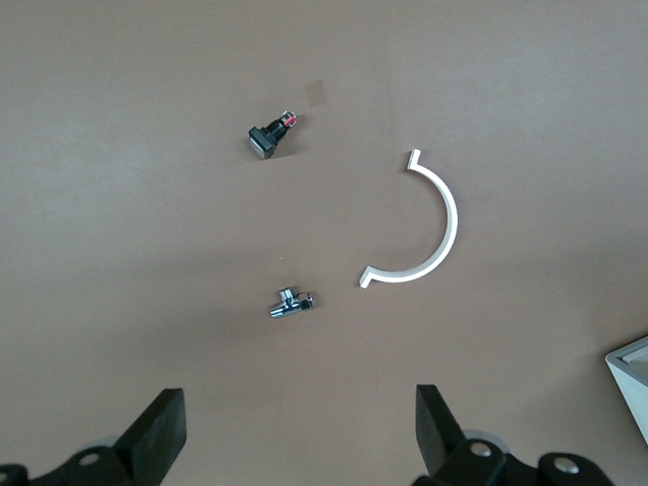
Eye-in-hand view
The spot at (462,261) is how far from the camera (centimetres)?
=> 53.7 cm.
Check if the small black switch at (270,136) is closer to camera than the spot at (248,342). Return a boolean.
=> True
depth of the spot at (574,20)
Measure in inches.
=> 18.9 in.
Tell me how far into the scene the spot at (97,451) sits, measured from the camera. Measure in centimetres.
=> 10.8 cm.
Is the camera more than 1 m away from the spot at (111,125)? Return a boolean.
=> False
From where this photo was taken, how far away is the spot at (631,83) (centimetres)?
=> 49.0 cm.
